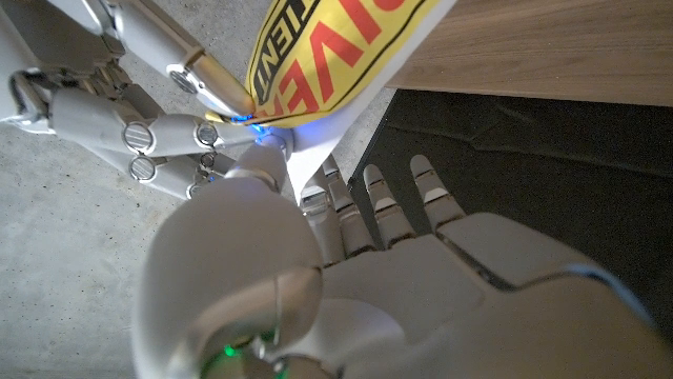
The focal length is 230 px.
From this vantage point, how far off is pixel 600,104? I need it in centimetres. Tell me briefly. The distance between the lens and pixel 600,104 is 35 centimetres.
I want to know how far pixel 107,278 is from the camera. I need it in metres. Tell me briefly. From where the picture was taken, pixel 107,278 is about 0.76 metres away.
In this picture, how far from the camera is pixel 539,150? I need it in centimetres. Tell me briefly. Pixel 539,150 has a depth from the camera of 39 centimetres.
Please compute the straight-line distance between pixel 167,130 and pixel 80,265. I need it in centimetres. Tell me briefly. The straight-line distance between pixel 167,130 and pixel 80,265 is 94 centimetres.
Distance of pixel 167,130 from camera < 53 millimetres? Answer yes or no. No.
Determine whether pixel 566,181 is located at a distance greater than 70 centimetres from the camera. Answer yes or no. No.
